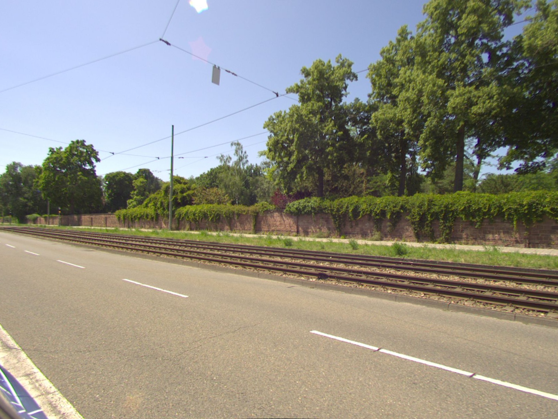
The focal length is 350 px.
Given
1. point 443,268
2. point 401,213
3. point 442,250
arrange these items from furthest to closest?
1. point 401,213
2. point 442,250
3. point 443,268

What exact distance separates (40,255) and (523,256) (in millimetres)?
17928

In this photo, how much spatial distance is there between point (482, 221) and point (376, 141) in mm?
12535

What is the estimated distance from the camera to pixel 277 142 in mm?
29582

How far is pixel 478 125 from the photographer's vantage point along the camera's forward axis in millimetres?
25383

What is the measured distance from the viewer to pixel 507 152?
88.8ft

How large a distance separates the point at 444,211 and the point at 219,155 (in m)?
43.8

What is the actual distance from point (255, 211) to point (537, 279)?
23.5m

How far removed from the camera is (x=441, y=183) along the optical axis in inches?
2721

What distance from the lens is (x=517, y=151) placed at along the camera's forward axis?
26930 mm

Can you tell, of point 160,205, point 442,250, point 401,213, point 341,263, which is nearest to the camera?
point 341,263

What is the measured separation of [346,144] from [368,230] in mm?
8908

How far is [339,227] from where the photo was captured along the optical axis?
2455 centimetres

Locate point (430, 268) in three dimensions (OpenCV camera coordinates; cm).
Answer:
(459, 173, 1045)

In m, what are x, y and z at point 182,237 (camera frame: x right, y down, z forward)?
(-6.84, 1.94, 24.88)

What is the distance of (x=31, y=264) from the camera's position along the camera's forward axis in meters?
10.9

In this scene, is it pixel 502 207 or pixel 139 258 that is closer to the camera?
pixel 139 258

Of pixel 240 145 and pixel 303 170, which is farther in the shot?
pixel 240 145

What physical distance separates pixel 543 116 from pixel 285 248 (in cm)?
1871

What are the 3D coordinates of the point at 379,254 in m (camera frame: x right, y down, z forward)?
(4.08, 1.74, 13.99)

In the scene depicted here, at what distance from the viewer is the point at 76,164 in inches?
2626

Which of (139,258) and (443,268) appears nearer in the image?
(443,268)

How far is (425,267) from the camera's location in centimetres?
1052
